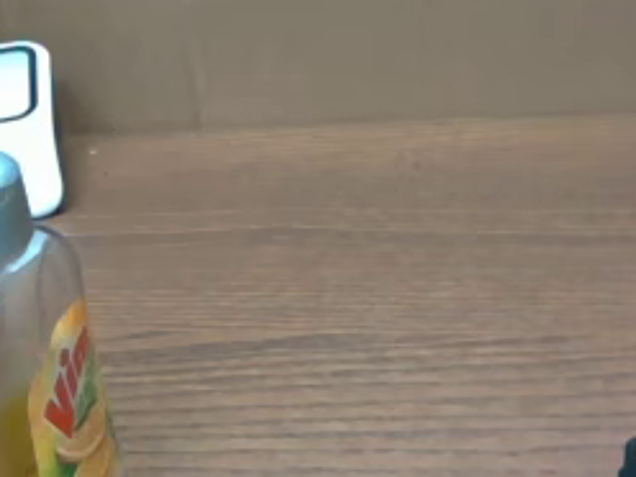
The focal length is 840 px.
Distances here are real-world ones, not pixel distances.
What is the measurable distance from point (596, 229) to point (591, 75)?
0.544 feet

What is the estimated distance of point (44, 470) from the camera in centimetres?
25.7

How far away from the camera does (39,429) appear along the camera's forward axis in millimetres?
250

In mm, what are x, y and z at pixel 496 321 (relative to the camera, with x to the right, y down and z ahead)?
(84, 39, 418)

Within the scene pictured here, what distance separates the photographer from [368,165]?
572mm

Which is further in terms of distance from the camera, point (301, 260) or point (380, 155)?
point (380, 155)

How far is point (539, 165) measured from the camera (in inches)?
21.81

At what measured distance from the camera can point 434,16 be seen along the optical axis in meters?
0.59

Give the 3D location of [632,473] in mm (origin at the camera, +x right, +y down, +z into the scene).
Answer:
(35, 26, 100)

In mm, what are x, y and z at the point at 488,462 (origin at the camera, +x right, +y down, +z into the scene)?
(65, 87, 344)

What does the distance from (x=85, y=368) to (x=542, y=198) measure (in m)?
0.34

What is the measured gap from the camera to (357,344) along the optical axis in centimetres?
41.0

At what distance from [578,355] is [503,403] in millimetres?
48

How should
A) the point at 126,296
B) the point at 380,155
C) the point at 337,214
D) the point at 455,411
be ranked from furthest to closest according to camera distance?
the point at 380,155
the point at 337,214
the point at 126,296
the point at 455,411

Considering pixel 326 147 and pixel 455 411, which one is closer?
pixel 455 411

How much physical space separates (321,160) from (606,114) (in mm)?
207

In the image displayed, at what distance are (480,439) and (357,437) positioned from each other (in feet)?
0.16

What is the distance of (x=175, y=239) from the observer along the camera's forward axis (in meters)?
0.50

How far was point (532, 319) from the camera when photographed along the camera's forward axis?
0.42m

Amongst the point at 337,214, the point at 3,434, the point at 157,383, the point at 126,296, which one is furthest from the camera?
the point at 337,214

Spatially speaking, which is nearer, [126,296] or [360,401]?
[360,401]

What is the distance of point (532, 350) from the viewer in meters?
0.40

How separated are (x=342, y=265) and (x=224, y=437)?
139 millimetres
